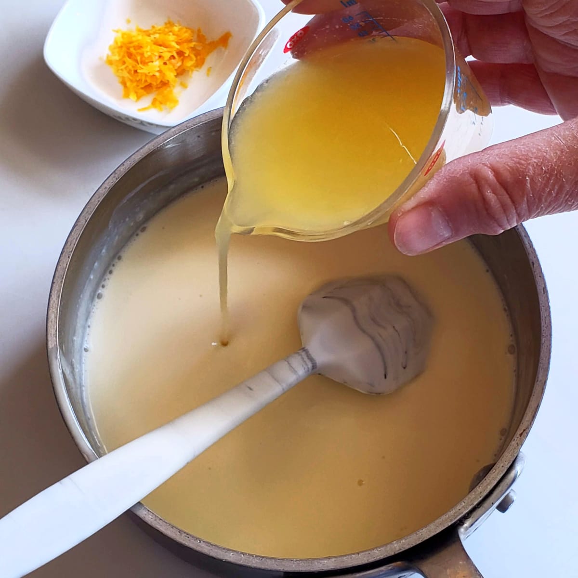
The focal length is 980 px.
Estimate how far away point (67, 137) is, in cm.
40.5
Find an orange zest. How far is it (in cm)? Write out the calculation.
Location: (159, 60)
Opposite edges: (115, 74), (230, 36)
Apparent span = √((230 − 115)² + (74 − 36)²) = 121 px
Physical span ≈ 5.0 cm
Distance = focal length × physical span ÷ apparent span = 980 × 5.0 ÷ 121 = 40.5 cm
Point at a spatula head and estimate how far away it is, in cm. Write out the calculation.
Location: (367, 332)
Opposite edges: (298, 313), (428, 348)
Apparent span = √((428 − 298)² + (348 − 313)²) = 135 px
Physical span ≈ 4.9 cm
Distance = focal length × physical span ÷ apparent span = 980 × 4.9 ÷ 135 = 35.6 cm
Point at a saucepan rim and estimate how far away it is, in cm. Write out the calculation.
Location: (243, 556)
Opposite edges: (49, 299), (486, 493)
Apparent span = √((486 − 49)² + (493 − 299)²) = 478 px
Physical span ≈ 14.6 cm
Distance = focal length × physical span ÷ apparent span = 980 × 14.6 ÷ 478 = 29.9 cm
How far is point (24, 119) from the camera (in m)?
0.410
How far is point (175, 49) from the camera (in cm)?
40.9
